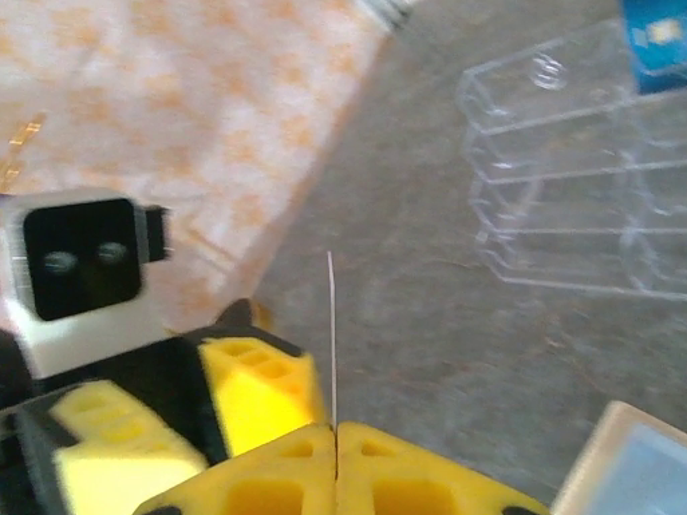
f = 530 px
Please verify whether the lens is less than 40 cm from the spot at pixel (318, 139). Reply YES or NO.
NO

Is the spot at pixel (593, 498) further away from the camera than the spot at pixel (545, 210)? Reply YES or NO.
NO

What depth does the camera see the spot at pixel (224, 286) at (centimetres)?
approx. 76.5 cm

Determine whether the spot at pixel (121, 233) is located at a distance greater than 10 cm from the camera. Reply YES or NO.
YES

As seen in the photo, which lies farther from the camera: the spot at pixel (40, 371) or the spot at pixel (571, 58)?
the spot at pixel (571, 58)

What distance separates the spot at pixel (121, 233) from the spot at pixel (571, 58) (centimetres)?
approx. 25.3 cm

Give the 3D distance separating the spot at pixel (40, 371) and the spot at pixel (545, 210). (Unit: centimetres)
approx. 30.0 cm

